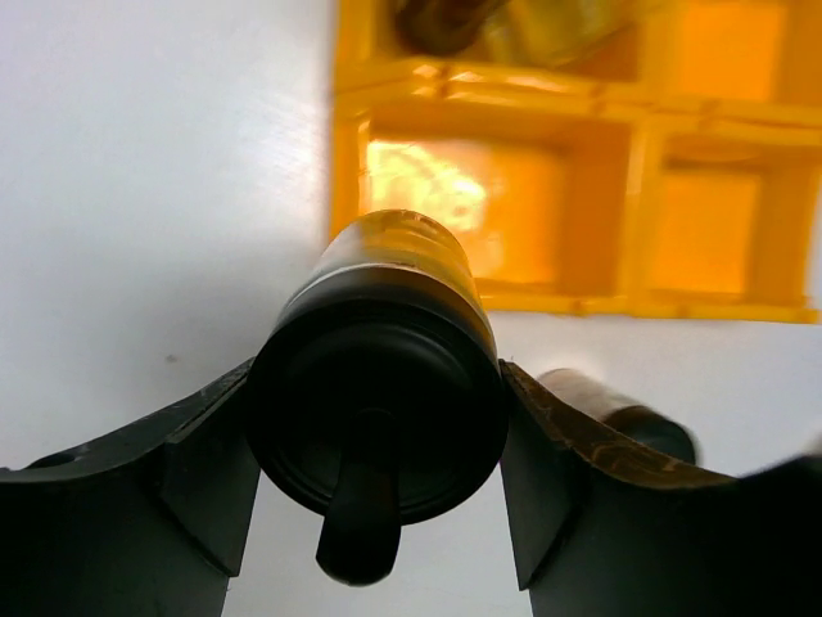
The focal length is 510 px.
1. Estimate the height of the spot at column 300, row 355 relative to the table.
23 centimeters
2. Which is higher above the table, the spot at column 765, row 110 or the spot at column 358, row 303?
the spot at column 358, row 303
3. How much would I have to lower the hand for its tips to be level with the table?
20 centimeters
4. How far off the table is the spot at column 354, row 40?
4 centimeters
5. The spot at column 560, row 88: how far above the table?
8 centimeters
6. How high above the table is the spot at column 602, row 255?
6 centimeters
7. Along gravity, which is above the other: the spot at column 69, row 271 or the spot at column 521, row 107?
the spot at column 521, row 107
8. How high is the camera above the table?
35 centimeters
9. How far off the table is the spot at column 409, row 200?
0 centimeters
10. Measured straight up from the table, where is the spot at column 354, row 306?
24 centimeters
